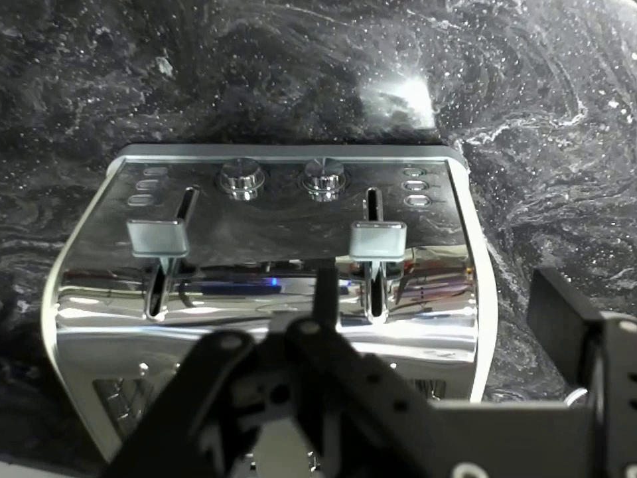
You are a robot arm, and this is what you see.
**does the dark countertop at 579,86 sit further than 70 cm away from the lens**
no

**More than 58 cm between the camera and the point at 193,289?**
no

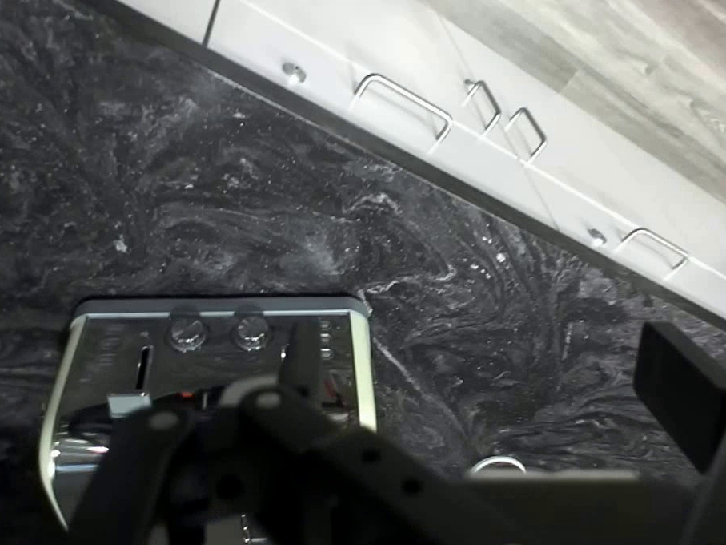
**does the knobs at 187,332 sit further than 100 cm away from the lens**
no

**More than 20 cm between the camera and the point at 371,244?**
yes

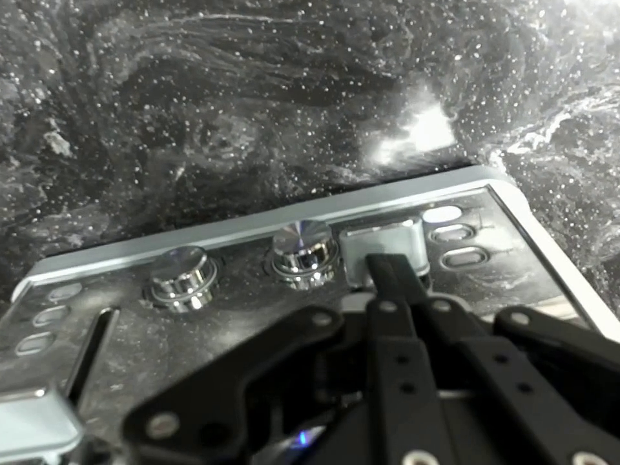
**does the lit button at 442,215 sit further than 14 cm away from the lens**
yes

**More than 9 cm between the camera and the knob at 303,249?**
yes

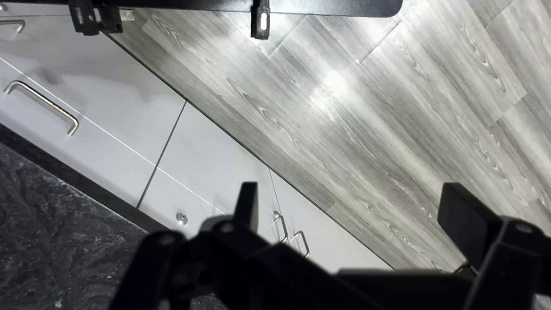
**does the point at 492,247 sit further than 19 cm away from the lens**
no

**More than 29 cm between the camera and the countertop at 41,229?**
yes

